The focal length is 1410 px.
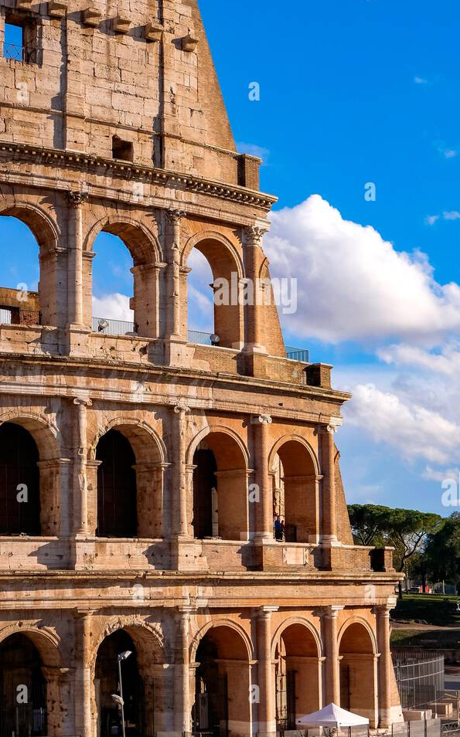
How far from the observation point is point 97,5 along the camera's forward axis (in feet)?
141

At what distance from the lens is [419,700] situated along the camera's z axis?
165 ft

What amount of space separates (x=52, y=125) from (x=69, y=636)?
14799 mm

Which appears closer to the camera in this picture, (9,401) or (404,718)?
(9,401)

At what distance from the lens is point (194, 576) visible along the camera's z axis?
1634 inches

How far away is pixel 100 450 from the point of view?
141 ft

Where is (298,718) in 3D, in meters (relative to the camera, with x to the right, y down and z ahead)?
(2.07, 10.53, 42.63)

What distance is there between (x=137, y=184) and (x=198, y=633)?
13.6 m

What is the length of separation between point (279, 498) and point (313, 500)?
4.49 meters

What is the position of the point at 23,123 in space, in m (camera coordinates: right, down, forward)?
(-6.02, -7.13, 40.93)

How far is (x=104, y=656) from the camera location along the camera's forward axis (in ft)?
141

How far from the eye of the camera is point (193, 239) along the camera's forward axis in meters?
44.1

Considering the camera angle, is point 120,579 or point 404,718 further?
point 404,718

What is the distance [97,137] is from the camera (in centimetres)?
4240

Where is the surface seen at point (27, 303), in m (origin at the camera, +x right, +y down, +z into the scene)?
(-6.66, -2.12, 46.34)

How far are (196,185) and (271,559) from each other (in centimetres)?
1192

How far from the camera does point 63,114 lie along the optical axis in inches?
1640

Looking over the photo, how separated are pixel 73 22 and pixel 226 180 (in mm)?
7149

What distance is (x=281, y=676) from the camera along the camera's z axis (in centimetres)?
4710

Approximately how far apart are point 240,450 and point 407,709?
39.9 ft
